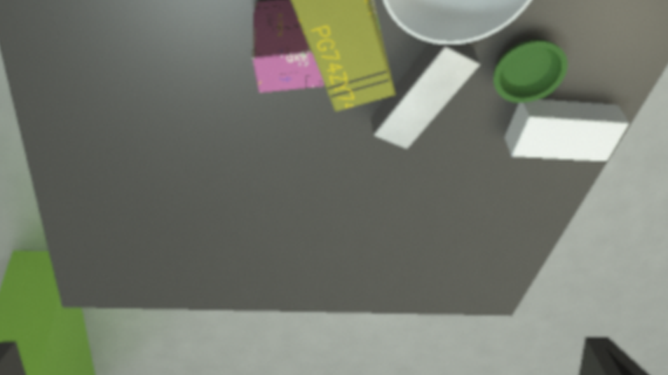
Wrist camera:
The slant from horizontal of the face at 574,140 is 0°.
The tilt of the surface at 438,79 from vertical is 90°.
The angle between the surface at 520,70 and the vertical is 90°.
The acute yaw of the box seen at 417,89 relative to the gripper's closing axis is 57°.
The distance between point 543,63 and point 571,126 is 6 centimetres.
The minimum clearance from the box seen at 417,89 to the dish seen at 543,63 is 2 centimetres.
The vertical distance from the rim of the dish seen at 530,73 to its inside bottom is 1 centimetre.
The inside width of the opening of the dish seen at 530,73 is 5 centimetres.
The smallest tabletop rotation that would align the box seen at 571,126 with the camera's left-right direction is 8°.
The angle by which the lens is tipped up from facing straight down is 46°.
